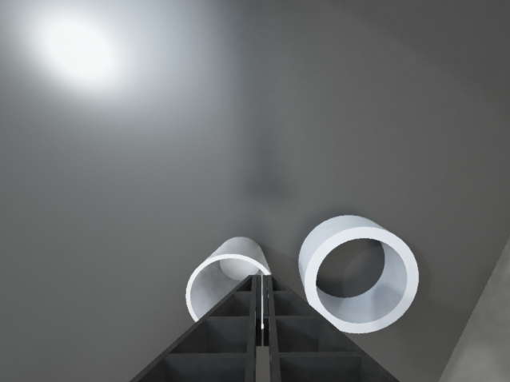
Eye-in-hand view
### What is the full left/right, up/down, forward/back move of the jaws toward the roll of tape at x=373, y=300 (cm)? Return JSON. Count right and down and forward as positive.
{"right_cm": 10.6, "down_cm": 8.1, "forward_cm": 13.4}

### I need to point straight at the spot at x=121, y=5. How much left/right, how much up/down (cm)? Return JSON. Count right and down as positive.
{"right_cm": -11.8, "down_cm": -17.6}

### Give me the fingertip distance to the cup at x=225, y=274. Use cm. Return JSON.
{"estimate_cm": 16.8}

